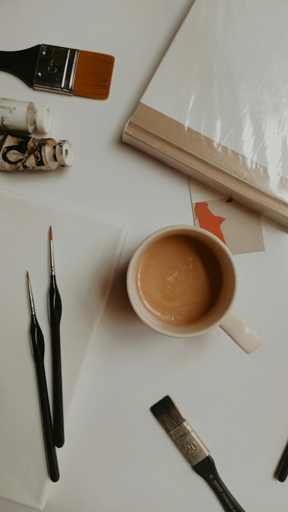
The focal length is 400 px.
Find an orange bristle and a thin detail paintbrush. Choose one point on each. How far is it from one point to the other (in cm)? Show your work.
Orange bristle: at (93, 75), depth ≈ 33.8 cm
Thin detail paintbrush: at (56, 350), depth ≈ 31.9 cm
Difference in the image plane ≈ 22.8 cm
Depth difference = 33.8 - 31.9 = 1.9 cm
Distance = √(difference in the image plane² + depth difference²) = √(22.8² + 1.9²) = 22.9 cm
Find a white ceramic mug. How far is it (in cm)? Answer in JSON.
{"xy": [219, 308], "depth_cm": 29.7}
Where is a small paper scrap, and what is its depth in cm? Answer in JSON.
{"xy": [230, 224], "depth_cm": 33.8}
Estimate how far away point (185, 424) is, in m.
0.32
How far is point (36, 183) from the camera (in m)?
0.34
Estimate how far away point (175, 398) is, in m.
0.33
